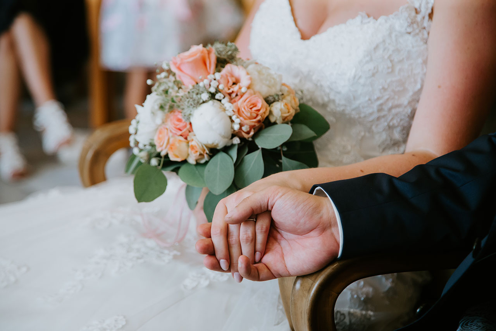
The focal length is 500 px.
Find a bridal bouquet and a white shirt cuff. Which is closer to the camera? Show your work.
Bridal bouquet: at (219, 126), depth ~ 66.8 cm
White shirt cuff: at (338, 217), depth ~ 57.0 cm
Comparison: 57.0 < 66.8
Closer: white shirt cuff
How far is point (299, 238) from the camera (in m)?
0.596
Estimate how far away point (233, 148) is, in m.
0.711
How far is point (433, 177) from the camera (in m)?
0.591
